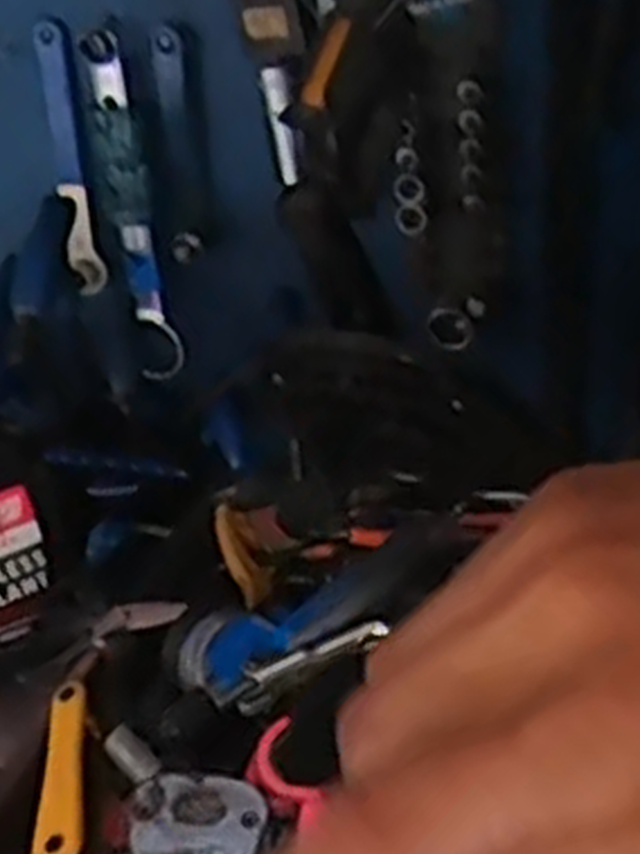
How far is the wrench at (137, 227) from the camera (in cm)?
92.7
